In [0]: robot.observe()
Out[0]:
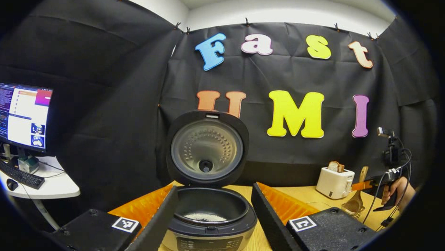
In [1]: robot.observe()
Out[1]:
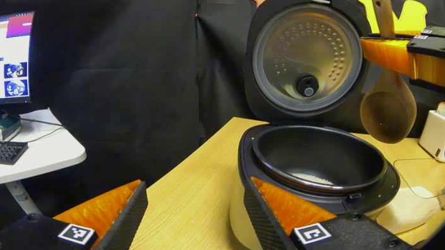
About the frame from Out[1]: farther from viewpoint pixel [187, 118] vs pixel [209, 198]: pixel [187, 118]
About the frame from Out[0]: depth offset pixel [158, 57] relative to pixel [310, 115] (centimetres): 22
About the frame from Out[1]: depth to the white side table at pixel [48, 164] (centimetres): 32
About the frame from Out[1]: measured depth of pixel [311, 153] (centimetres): 36
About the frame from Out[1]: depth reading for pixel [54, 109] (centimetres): 61
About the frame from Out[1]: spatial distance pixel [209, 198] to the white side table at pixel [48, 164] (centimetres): 36
